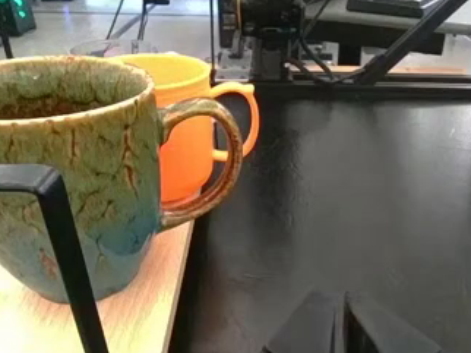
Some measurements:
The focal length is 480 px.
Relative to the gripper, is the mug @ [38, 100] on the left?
yep

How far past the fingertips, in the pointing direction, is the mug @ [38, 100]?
16.5 cm

